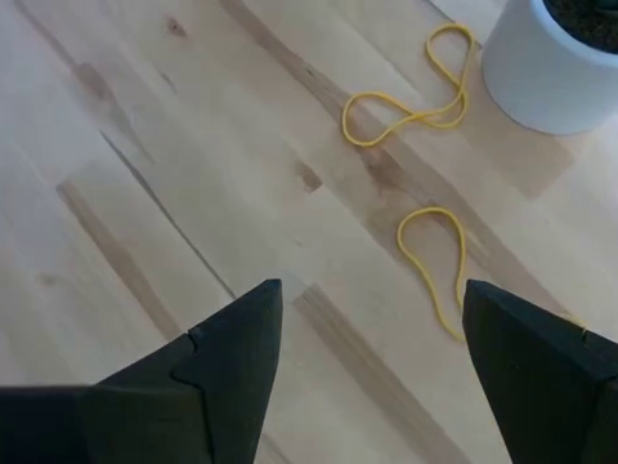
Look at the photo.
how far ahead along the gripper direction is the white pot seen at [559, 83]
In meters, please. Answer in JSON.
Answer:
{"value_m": 0.143}
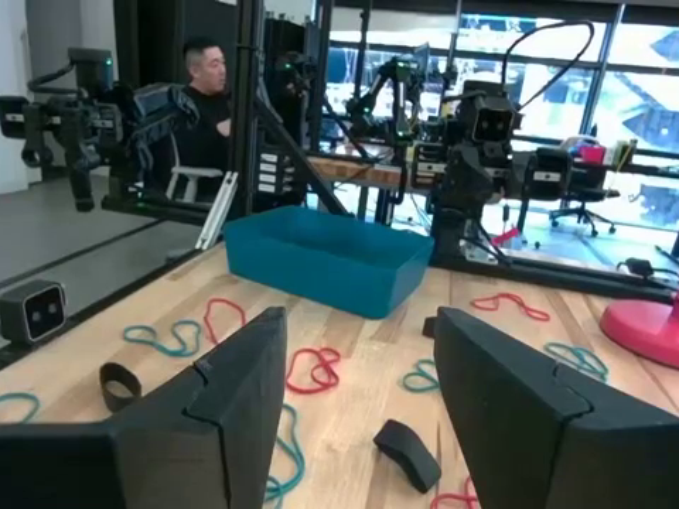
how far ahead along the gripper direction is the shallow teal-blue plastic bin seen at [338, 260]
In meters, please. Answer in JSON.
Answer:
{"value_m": 0.407}
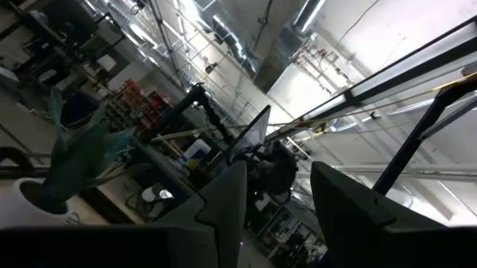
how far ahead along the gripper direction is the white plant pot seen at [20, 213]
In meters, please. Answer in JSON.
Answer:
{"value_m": 0.202}
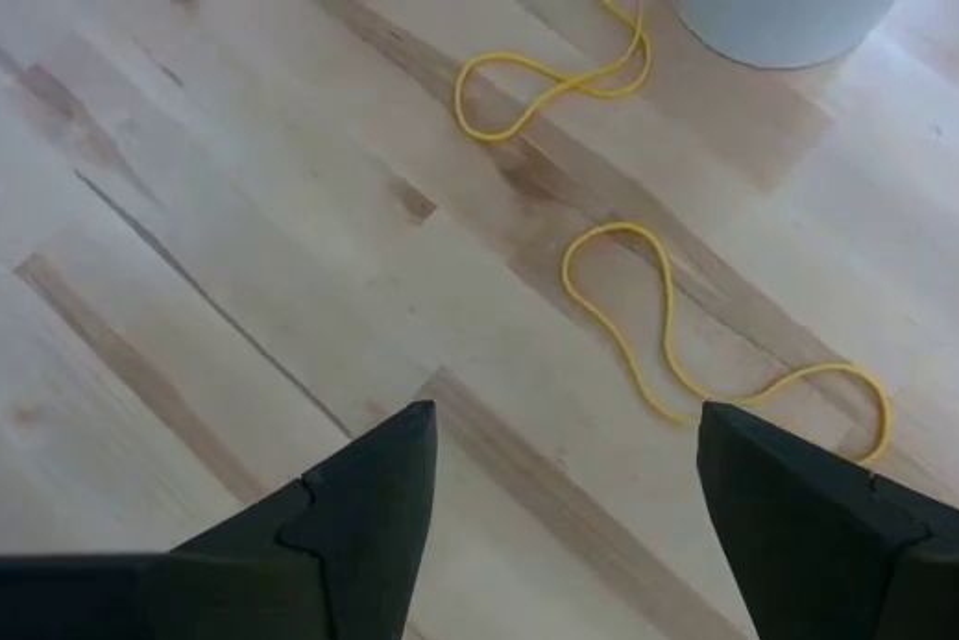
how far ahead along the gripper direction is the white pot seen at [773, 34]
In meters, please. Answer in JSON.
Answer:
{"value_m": 0.148}
